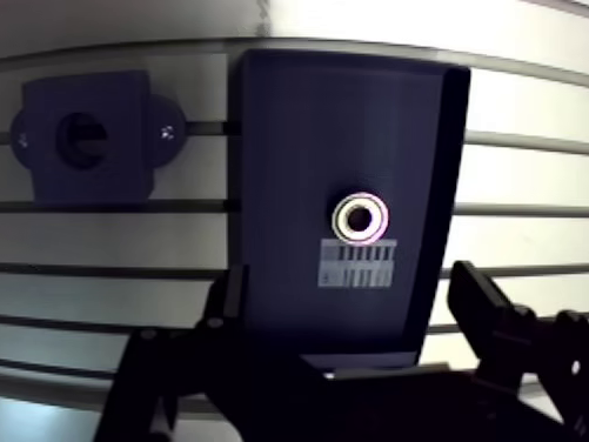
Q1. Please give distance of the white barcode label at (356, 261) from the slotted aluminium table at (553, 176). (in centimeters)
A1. 15.8 cm.

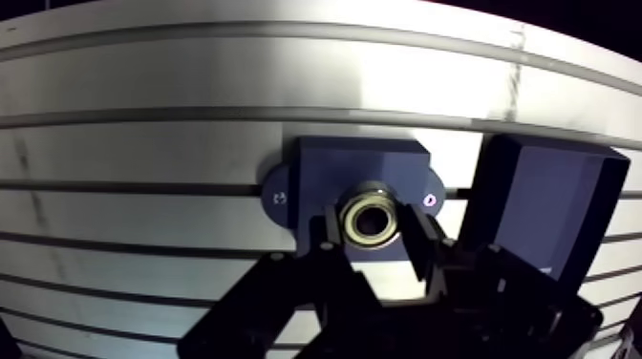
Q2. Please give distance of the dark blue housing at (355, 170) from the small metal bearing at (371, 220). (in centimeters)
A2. 3.2 cm.

